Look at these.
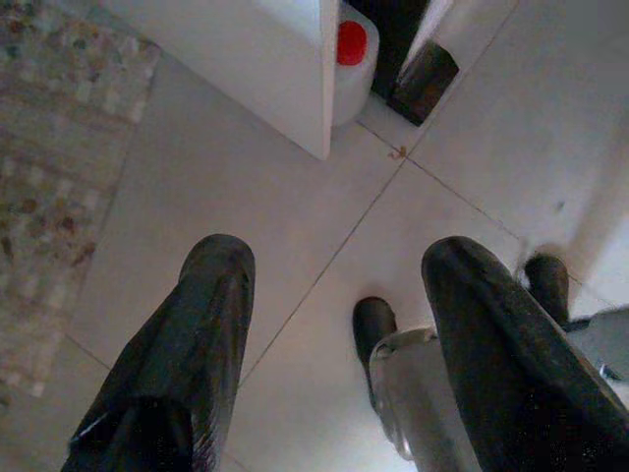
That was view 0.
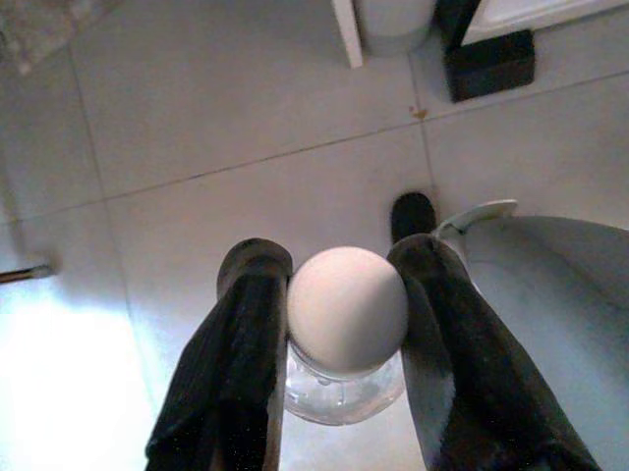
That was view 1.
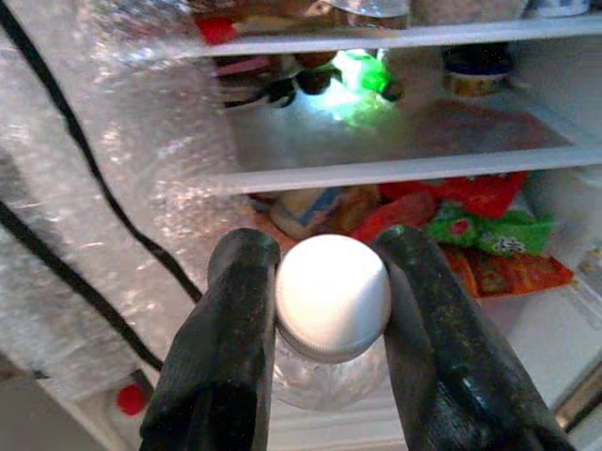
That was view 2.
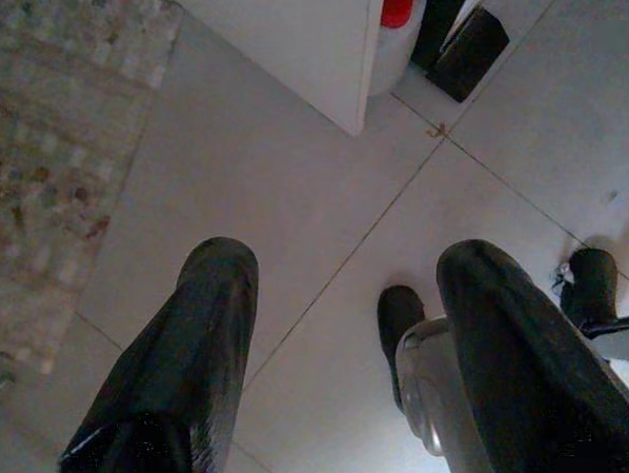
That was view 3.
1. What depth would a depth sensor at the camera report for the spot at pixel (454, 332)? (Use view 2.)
roughly 2.4 inches
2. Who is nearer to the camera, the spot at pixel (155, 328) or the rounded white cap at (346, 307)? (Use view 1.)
the rounded white cap at (346, 307)
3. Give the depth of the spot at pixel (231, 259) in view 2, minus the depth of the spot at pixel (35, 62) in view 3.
-23.5 inches
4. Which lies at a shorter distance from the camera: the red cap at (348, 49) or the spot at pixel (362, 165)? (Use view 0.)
the red cap at (348, 49)
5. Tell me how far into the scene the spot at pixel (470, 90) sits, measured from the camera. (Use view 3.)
roughly 23.3 inches
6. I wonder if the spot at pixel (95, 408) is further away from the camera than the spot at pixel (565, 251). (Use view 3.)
no
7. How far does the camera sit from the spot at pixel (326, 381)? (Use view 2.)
roughly 4.1 inches
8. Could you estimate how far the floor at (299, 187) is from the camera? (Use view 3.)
roughly 24.8 inches
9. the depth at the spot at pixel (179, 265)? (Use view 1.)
roughly 28.1 inches
